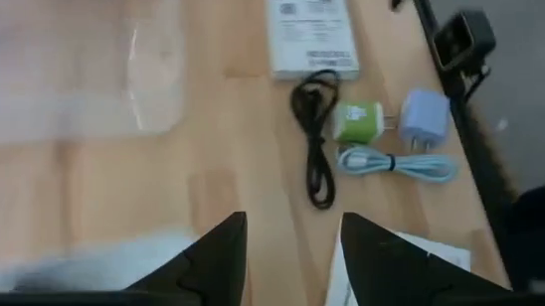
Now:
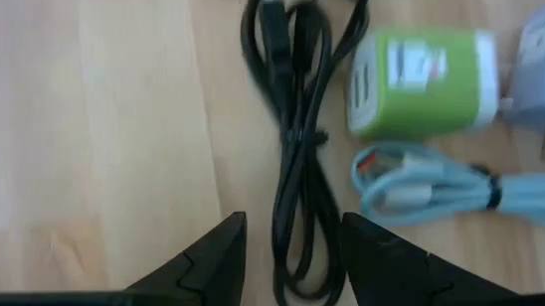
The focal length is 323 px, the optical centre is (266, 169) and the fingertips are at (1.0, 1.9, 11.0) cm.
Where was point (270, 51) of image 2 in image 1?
[302, 107]
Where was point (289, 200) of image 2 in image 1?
[311, 162]
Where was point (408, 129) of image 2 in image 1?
[354, 136]
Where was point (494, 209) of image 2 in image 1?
[393, 168]
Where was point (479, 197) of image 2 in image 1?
[387, 163]
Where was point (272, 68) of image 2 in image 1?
[302, 113]
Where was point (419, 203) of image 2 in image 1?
[362, 165]
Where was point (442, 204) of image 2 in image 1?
[371, 166]
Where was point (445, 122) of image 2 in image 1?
[366, 132]
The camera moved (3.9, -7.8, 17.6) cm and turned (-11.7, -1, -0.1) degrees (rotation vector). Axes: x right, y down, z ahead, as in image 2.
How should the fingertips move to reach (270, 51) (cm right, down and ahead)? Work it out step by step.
Match in image 1: (302, 107)
Lens distortion: small
Without the rotation = (302, 107) rotated by (11.7, 1, 0.1) degrees = (310, 35)
Shift in x = 310 - 270 = 40 px
Pixels from centre = 310 - 266 = 44 px
Depth = (focal length * move right - pixels from centre * move ahead) / shift = (323 * 3.9 - 44 * 17.6) / 40 = (1259.7 - 774.4) / 40 = 485.3 / 40 = 12.1 cm
Right of the camera = (x - centre x) * depth / focal length = (270 - 266) * 12.1 / 323 = 0.1 cm
Down from the camera = (y - centre y) * depth / focal length = (51 - 169) * 12.1 / 323 = -4.4 cm
From the fingertips = (right, down, depth) - fingertips = (0.1, -4.4, 12.1) - (1.0, 1.9, 11.0) = (-0.9, -6.3, 1.1) cm
Between the fingers? no
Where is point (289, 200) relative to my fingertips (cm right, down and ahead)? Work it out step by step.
Match in image 1: (311, 162)
Lens distortion: small
Without the rotation = (311, 162) rotated by (11.7, 1, 0.1) degrees = (318, 95)
Shift in y = 95 - 200 = -105 px
Pixels from centre = 95 - 169 = -74 px
Depth = (focal length * move down - pixels from centre * move ahead) / shift = (323 * (-7.8) - (-74) * 17.6) / (-105) = (-2519.4 - (-1302.4)) / (-105) = -1217 / (-105) = 11.6 cm
Right of the camera = (x - centre x) * depth / focal length = (289 - 266) * 11.6 / 323 = 0.8 cm
Down from the camera = (y - centre y) * depth / focal length = (200 - 169) * 11.6 / 323 = 1.1 cm
From the fingertips = (right, down, depth) - fingertips = (0.8, 1.1, 11.6) - (1.0, 1.9, 11.0) = (-0.2, -0.8, 0.6) cm
Between the fingers? maybe
